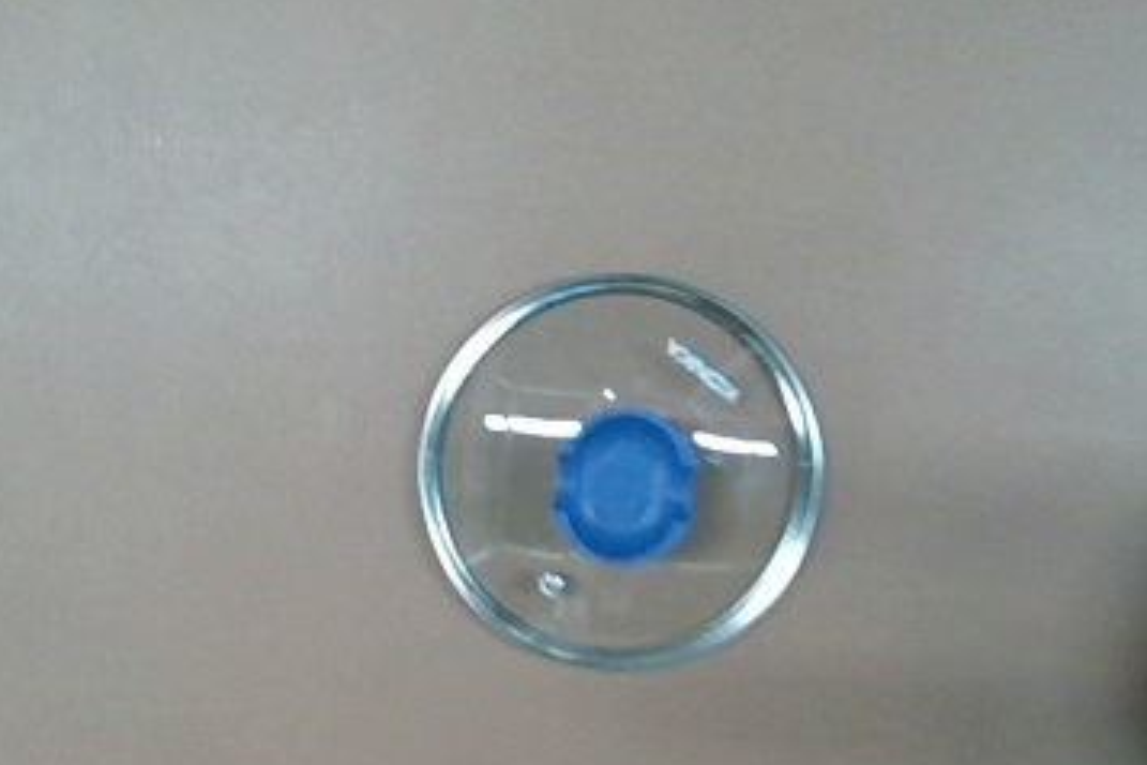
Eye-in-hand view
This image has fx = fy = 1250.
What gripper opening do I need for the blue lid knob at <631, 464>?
Roughly 5.4cm

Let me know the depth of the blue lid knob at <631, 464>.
Roughly 49.4cm

